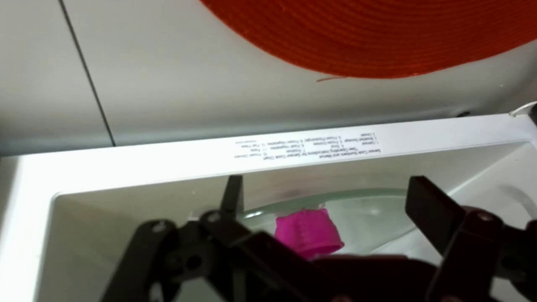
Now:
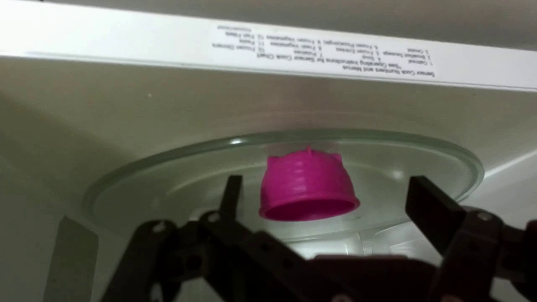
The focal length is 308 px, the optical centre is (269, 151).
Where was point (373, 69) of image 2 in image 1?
[339, 154]
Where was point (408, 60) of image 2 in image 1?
[362, 143]
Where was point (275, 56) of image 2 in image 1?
[274, 157]
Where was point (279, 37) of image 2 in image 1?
[275, 142]
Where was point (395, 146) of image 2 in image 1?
[364, 198]
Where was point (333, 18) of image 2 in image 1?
[308, 114]
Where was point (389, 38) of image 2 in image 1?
[347, 129]
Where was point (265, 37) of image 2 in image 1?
[266, 144]
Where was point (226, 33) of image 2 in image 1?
[241, 146]
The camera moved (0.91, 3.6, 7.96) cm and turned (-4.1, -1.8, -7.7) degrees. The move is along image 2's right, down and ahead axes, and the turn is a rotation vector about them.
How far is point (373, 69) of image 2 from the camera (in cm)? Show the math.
Same point in image 1: (339, 154)
Lens distortion: small
With the camera's turn undone = (339, 154) rotated by (4.1, 1.8, 7.7) degrees = (350, 142)
Disparity in y = 142 - 69 = 73 px
Pixels from centre = 142 - 151 = -9 px
Depth = (focal length · move down - pixels from centre · move ahead) / disparity = (308 · 3.6 - (-9) · 7.96) / 73 = (1108.8 - (-71.64)) / 73 = 1180.44 / 73 = 16.2 cm
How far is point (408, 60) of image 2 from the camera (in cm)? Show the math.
Same point in image 1: (362, 143)
Lens distortion: small
With the camera's turn undone = (362, 143) rotated by (4.1, 1.8, 7.7) degrees = (375, 134)
Disparity in y = 134 - 60 = 74 px
Pixels from centre = 134 - 151 = -17 px
Depth = (focal length · move down - pixels from centre · move ahead) / disparity = (308 · 3.6 - (-17) · 7.96) / 74 = (1108.8 - (-135.32)) / 74 = 1244.12 / 74 = 16.8 cm
